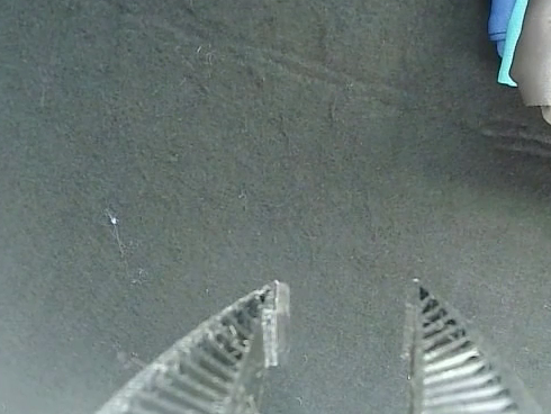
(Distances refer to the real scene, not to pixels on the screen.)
Tell me how far it is between the spot at (439, 372) and the spot at (47, 91). Answer in a sentence.

As the crow flies, the spot at (439, 372) to the spot at (47, 91) is 25.6 centimeters.

The spot at (399, 182): how much farther than the spot at (439, 372)? Answer in a sentence.

Depth-wise, the spot at (399, 182) exceeds the spot at (439, 372) by 17.6 centimeters.

I'd like the distance from the camera to the spot at (224, 185). Answer in a sentence.

The spot at (224, 185) has a depth from the camera of 27.8 centimeters.

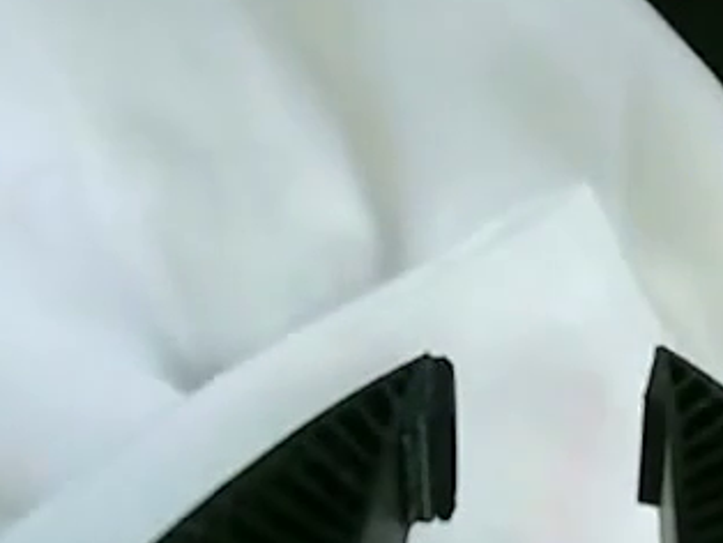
Tell me how far it is between the spot at (530, 323) and the white shirt @ (118, 132). Answer in a sentence.

As the crow flies, the spot at (530, 323) to the white shirt @ (118, 132) is 7.5 centimeters.

The spot at (42, 295): how much farther than the spot at (438, 438)? Answer in a sentence.

Depth-wise, the spot at (42, 295) exceeds the spot at (438, 438) by 5.8 centimeters.

I'd like the distance from the camera to the white shirt @ (118, 132). Answer in a sentence.

The white shirt @ (118, 132) has a depth from the camera of 17.7 centimeters.

